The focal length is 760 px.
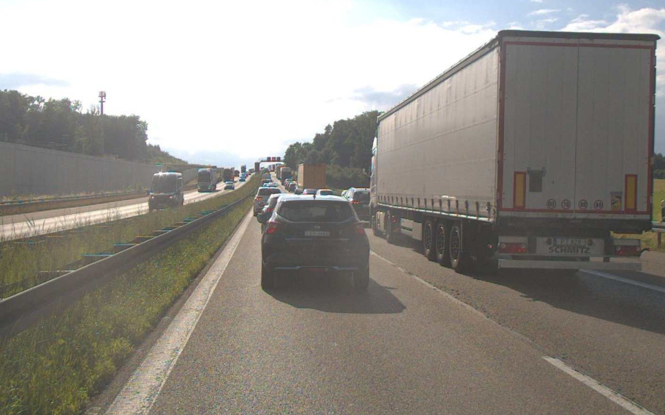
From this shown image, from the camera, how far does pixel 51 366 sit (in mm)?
5302

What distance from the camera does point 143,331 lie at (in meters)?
7.94

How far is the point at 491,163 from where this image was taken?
1255 cm

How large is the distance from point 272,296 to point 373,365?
450 cm

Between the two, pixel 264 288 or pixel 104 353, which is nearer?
pixel 104 353

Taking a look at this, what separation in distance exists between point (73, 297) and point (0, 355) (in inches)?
79.9

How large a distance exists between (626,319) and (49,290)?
6.92m

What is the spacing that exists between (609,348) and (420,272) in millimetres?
7249

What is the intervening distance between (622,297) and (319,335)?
19.0ft

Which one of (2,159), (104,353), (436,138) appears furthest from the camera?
(2,159)

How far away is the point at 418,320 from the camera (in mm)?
9303

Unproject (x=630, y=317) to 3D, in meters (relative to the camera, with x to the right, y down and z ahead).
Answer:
(3.74, 1.31, 9.78)

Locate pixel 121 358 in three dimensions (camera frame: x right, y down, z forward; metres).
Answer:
(-1.88, 1.28, 6.75)

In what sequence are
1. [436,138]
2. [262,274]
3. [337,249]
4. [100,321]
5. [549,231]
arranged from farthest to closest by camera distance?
[436,138], [549,231], [262,274], [337,249], [100,321]

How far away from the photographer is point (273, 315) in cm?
942

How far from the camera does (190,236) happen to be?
61.5 ft

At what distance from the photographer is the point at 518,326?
29.7 feet

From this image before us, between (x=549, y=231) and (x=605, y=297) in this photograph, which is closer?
(x=605, y=297)

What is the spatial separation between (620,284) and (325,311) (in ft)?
19.6

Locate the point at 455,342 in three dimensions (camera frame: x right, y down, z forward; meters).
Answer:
(1.27, 1.33, 7.98)

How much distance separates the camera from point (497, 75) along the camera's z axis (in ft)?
40.7

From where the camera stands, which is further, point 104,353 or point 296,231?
point 296,231

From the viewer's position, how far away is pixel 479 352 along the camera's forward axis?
7631 mm
